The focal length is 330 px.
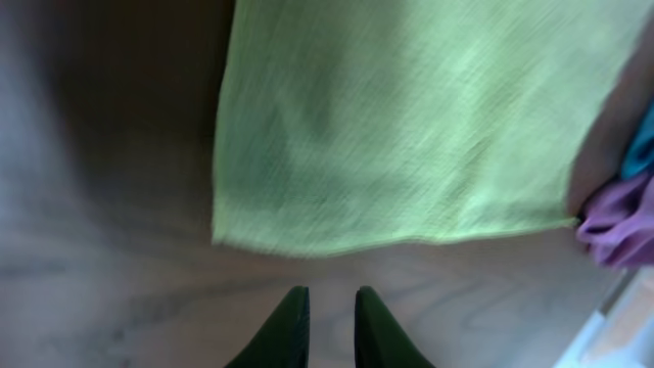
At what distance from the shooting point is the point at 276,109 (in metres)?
0.116

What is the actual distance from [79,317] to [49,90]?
0.075 meters

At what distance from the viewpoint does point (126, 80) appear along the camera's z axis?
0.291 feet

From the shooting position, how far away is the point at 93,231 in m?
0.100

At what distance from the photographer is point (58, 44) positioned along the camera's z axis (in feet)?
0.257

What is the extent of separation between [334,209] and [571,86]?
202mm

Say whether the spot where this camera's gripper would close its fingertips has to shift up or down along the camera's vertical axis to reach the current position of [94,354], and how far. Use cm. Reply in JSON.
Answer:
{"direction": "down", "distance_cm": 2.8}

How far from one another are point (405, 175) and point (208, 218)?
9.8 centimetres

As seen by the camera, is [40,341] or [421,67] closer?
[40,341]

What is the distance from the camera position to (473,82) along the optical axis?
0.556ft

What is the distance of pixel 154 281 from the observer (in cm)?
11.9

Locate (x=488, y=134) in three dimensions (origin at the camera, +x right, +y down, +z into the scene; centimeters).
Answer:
(9.6, -3.0, 19.8)

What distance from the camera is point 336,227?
0.159 m

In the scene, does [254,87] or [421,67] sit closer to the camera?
[254,87]

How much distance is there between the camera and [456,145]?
18.5 centimetres

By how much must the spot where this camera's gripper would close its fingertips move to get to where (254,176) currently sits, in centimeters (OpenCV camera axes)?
(-2.6, -3.7, 2.8)

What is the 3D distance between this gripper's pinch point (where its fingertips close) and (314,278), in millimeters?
74

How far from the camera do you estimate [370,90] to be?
13.5 centimetres

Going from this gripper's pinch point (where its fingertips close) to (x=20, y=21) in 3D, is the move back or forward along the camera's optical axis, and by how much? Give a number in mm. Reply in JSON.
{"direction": "back", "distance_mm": 22}

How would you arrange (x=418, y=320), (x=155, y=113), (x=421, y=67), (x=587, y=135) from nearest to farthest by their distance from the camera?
1. (x=155, y=113)
2. (x=421, y=67)
3. (x=418, y=320)
4. (x=587, y=135)

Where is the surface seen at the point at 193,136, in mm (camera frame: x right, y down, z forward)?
(-43, -15, 105)

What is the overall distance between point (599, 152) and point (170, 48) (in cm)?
38.6

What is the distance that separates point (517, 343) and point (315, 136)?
51.9 centimetres

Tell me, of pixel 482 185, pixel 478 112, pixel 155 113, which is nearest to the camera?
pixel 155 113

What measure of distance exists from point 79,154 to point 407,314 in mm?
223

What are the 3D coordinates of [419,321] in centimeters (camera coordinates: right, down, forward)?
(7.1, 10.7, 26.0)

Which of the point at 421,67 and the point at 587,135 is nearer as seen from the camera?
the point at 421,67
